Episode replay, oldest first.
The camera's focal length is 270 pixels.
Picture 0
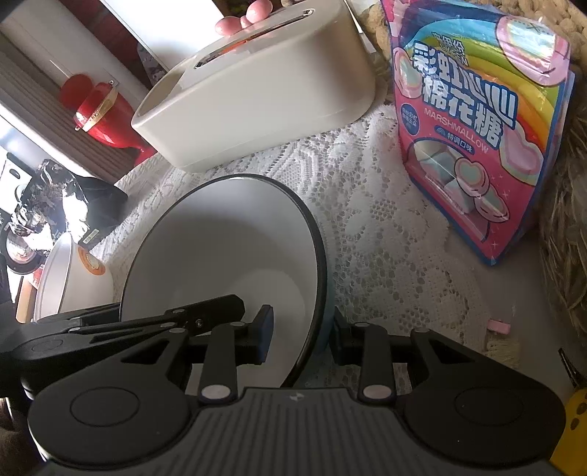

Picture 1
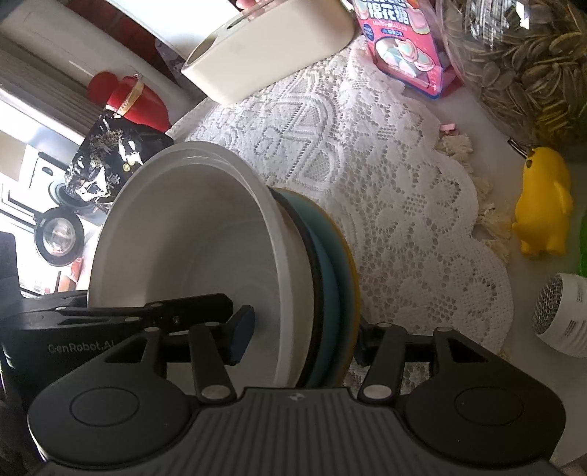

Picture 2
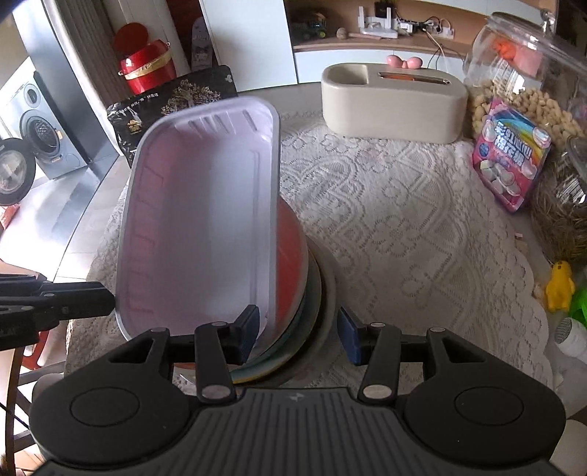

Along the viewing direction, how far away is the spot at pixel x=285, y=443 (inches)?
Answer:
1.6
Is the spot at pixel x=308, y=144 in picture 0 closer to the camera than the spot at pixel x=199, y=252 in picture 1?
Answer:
No
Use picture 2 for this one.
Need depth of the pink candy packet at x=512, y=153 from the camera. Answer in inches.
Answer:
11.3
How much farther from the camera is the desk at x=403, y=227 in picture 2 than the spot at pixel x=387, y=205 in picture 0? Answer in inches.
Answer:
5.8
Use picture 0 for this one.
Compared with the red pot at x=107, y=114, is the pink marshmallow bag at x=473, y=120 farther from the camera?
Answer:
No
